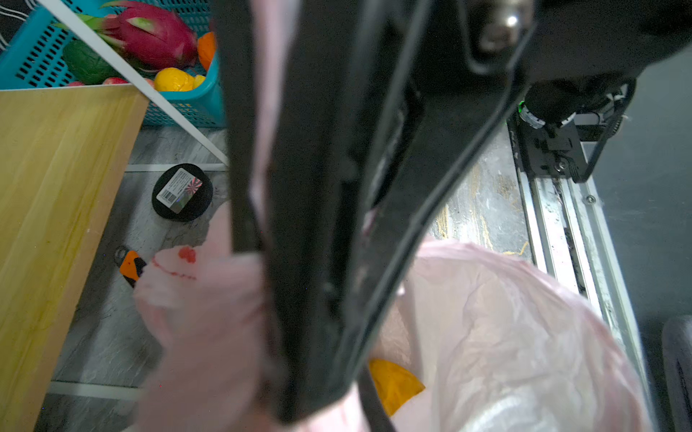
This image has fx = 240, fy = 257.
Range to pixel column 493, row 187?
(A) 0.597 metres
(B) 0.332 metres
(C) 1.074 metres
B
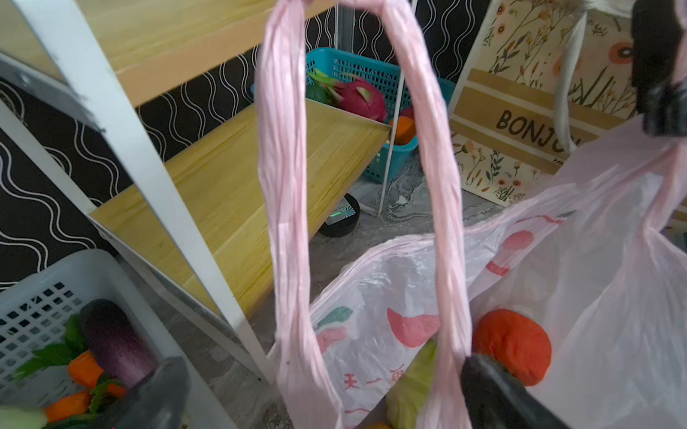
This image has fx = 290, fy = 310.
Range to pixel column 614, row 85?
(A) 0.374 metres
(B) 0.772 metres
A
